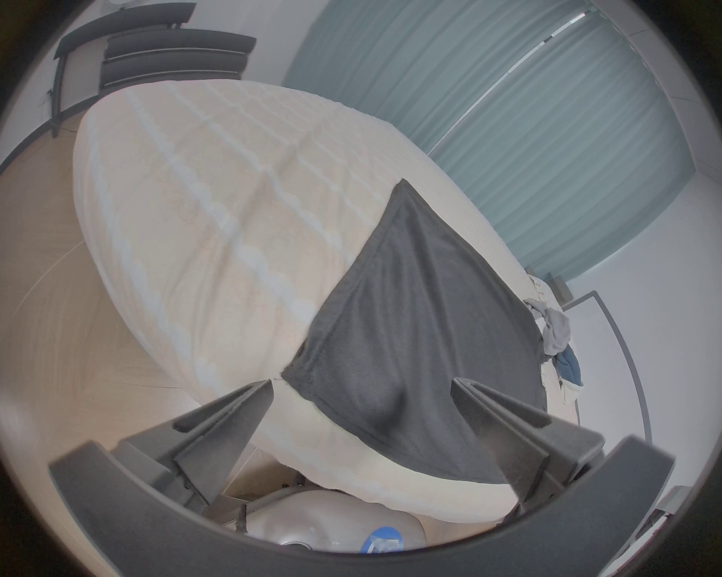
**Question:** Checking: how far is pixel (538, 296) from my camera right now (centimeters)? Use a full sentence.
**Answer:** Pixel (538, 296) is at a depth of 98.4 centimeters.

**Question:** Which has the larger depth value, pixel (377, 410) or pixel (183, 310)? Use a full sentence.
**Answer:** For pixel (377, 410) versus pixel (183, 310), the deeper object is pixel (377, 410).

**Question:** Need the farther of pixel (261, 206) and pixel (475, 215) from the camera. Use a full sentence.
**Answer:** Between pixel (261, 206) and pixel (475, 215), the one lying at greater depth is pixel (475, 215).

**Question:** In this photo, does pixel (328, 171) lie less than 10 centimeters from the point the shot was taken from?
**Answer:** no

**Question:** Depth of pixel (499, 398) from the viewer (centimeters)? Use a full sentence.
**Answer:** Pixel (499, 398) sits 6.1 centimeters from the camera.

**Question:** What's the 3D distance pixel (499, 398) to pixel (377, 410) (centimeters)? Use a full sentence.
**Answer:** A straight line from pixel (499, 398) to pixel (377, 410) would be 8.4 centimeters long.

